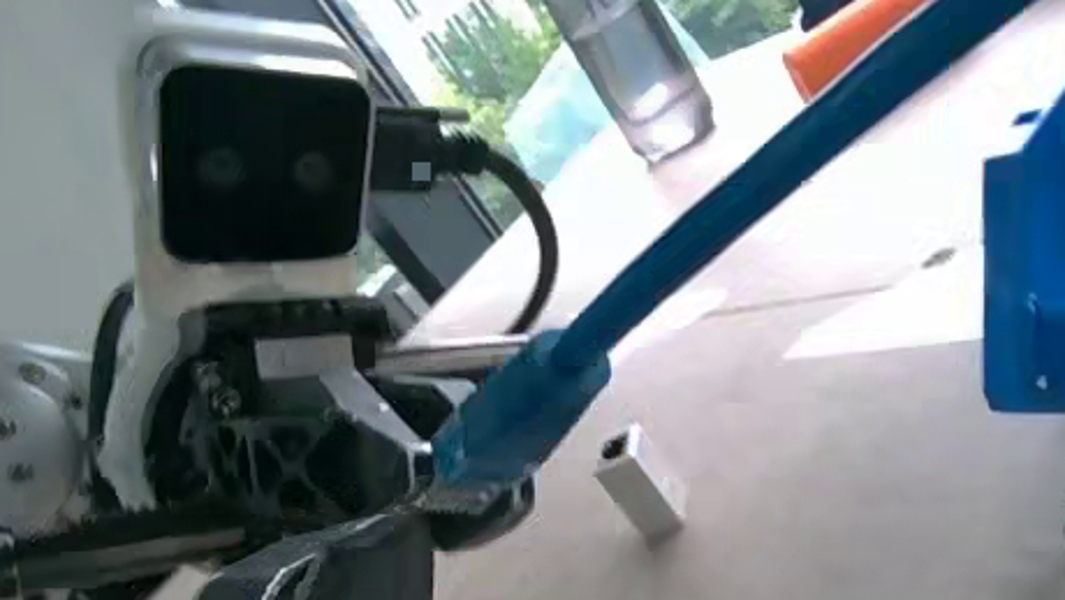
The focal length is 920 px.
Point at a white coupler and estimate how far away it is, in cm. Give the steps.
Pixel: (637, 478)
Edge pixels: (609, 441), (677, 531)
Size in the image = √((677 − 609)² + (531 − 441)²) = 113 px
Real size ≈ 4.1 cm
Depth = focal length × real size / size in the image = 920 × 4.1 / 113 = 33.4 cm
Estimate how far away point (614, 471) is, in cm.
31.8
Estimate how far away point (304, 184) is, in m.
0.197
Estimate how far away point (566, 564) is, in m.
0.345
